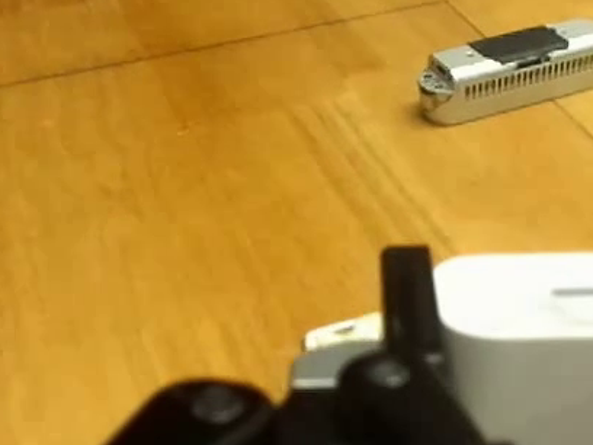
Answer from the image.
From the viewpoint of this photo, the white adaptor at pixel (590, 421) is 0.149 m away.
From the viewpoint of this photo, the point at (69, 181) is 0.427 m away.
From the viewpoint of this photo, the point at (396, 37) is 0.515 m away.
From the viewpoint of this photo, the point at (42, 418) is 0.319 m away.
From the viewpoint of this photo, the point at (125, 108) is 0.472 m away.
From the viewpoint of this photo, the point at (82, 134) is 0.457 m away.
Of the point at (446, 150) and the point at (474, 288), the one farther from the camera is the point at (446, 150).
The distance of the point at (125, 108) from the white adaptor at pixel (590, 421) is about 0.351 m.
